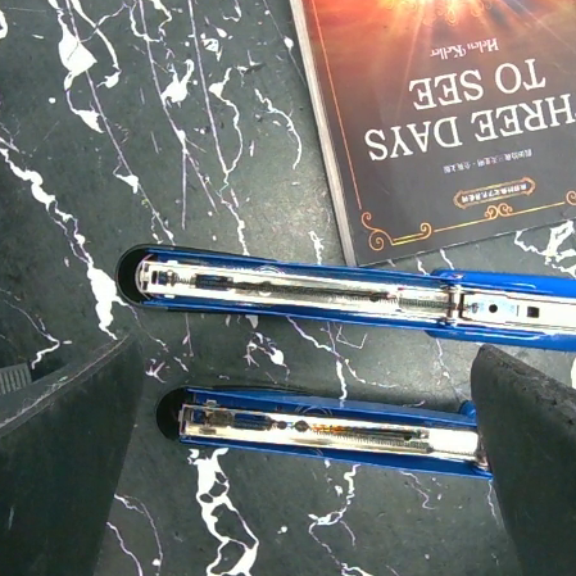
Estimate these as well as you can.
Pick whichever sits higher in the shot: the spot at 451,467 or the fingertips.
the fingertips

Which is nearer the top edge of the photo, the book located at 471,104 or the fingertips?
the book located at 471,104

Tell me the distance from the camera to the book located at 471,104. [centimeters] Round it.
approximately 25 centimeters

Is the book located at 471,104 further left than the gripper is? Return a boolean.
false

